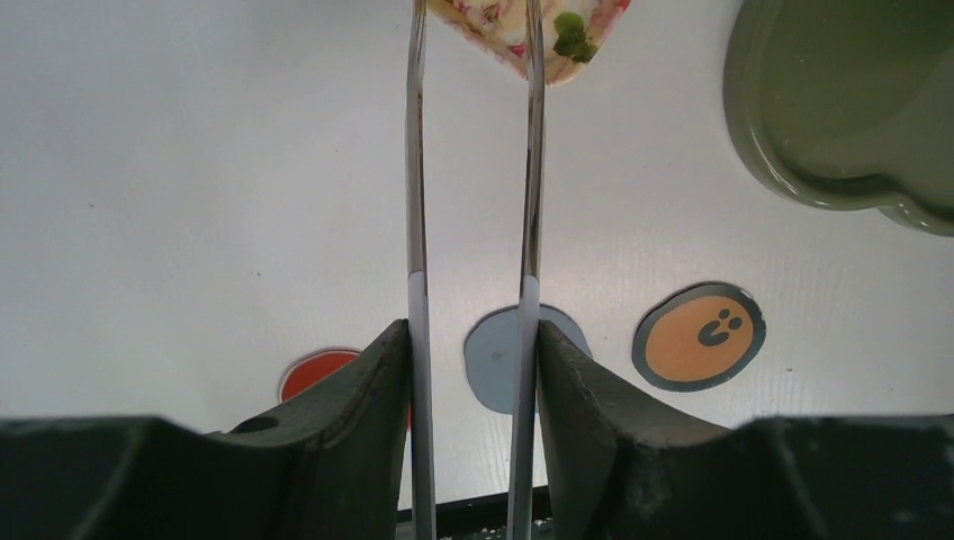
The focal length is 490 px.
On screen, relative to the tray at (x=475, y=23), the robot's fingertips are lower.
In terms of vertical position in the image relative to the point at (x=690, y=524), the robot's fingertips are further up.
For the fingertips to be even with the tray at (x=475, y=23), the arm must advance 6.5 in.
